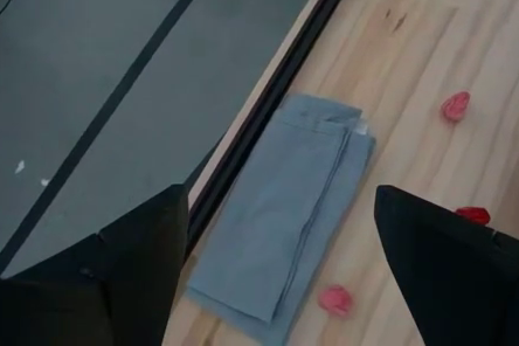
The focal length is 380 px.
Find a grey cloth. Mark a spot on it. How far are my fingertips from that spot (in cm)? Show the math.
Where the fingertips would meet: at (283, 205), depth ≈ 11.0 cm
Grey cloth: at (288, 201), depth ≈ 39.5 cm
Forward = object depth - fingertip depth = 39.5 - 11.0 = 28.5 cm
Right of the fingertips ≈ 3.2 cm
Down from the fingertips ≈ 4.6 cm
Straight-line distance = √(forward² + right² + down²) = √(28.5² + 3.2² + 4.6²) = 29.0 cm
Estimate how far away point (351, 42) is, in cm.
46.8
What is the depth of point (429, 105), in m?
0.409
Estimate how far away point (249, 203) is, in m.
0.409
